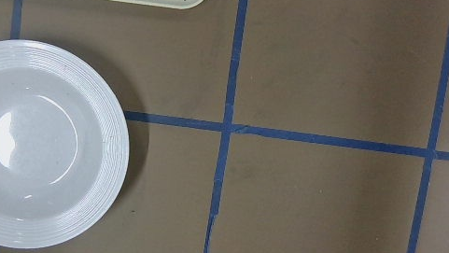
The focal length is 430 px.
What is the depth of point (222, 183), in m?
0.499
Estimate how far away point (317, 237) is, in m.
0.508
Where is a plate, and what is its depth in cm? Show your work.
Pixel: (23, 144)
Edges: (22, 40), (22, 248)
Size in the image = 248 - 40 = 208 px
Actual size ≈ 22.4 cm
Depth = focal length · actual size / size in the image = 430 · 22.4 / 208 = 46.3 cm
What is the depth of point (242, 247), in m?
0.508
